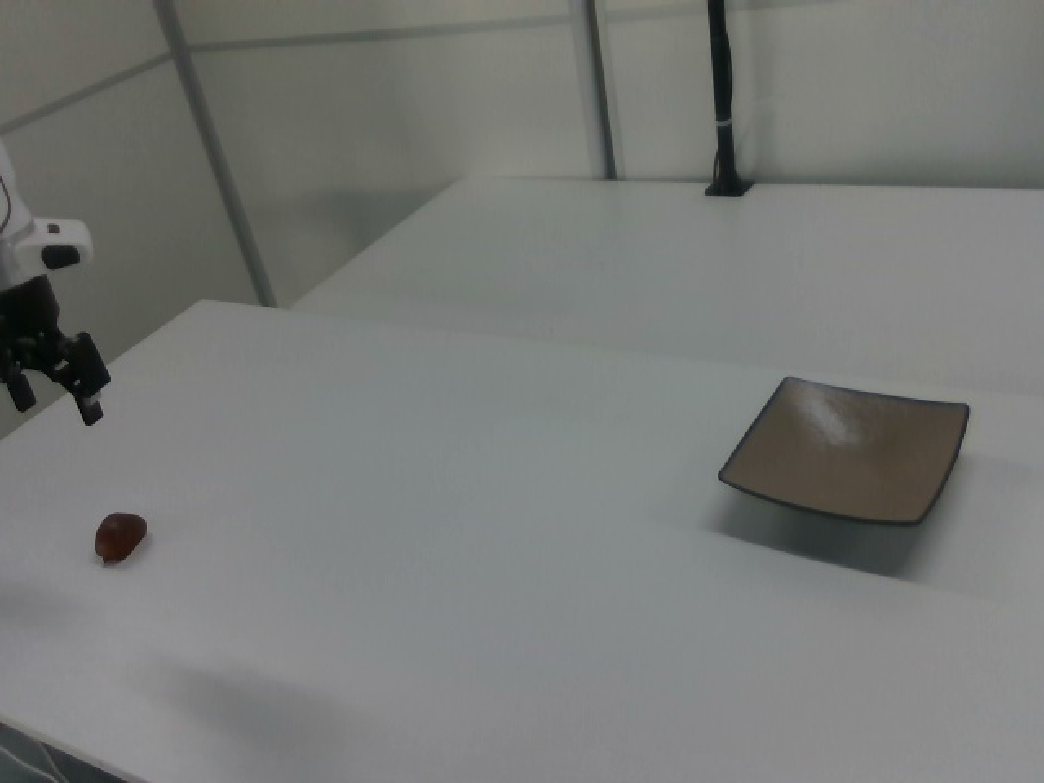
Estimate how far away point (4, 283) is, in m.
0.927
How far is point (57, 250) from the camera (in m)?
0.942
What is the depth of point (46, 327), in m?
0.977
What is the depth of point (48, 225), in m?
0.960
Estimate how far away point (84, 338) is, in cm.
98.5
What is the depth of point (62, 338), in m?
0.989
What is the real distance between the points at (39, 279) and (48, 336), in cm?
5.7
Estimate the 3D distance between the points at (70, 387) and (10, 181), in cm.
21.2
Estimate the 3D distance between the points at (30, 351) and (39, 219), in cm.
13.1
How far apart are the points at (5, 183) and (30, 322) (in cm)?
13.6
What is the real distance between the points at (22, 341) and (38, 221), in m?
0.124
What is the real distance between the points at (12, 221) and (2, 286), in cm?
6.2
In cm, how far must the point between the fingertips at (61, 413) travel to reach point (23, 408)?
4.5
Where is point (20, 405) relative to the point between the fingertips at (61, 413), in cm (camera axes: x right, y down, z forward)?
-4.5, -0.9, 0.2
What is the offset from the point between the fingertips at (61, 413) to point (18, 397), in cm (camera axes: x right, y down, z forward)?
-4.5, -1.7, -0.1
